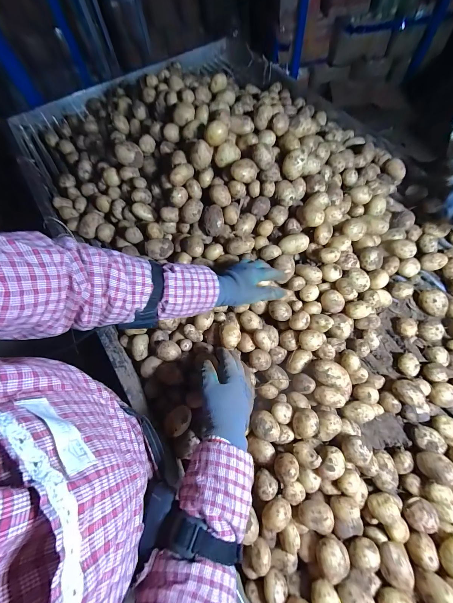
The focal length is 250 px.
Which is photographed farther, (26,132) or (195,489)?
(26,132)

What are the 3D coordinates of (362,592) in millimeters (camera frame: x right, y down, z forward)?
(195, 419, 342)

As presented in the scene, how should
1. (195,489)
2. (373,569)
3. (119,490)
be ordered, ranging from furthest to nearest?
(373,569) > (195,489) > (119,490)

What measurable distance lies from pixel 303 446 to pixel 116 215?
2.342 feet

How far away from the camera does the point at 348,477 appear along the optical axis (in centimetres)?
40.2

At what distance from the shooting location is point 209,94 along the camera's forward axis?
27.19 inches

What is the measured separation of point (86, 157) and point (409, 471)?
3.850 ft

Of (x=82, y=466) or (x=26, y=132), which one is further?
(x=26, y=132)

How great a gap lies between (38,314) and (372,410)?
0.551 meters

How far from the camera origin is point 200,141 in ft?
1.928

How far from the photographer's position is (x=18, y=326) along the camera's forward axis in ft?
0.814

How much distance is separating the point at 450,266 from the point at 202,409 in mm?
663

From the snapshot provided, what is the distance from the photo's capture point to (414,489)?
42.0cm

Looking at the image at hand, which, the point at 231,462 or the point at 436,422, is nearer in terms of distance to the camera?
the point at 231,462

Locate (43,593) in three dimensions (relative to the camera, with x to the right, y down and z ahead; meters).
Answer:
(-0.101, 0.161, 0.129)

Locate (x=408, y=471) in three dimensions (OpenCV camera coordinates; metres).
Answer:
(0.322, 0.302, 0.433)

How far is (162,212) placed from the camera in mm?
632

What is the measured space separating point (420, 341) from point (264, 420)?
0.399 meters

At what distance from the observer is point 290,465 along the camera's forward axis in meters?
0.397

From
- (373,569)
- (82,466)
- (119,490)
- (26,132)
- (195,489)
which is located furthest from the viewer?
(26,132)

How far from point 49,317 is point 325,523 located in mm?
479

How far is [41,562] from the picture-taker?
13.9 centimetres

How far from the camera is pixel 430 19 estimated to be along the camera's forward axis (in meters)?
1.766
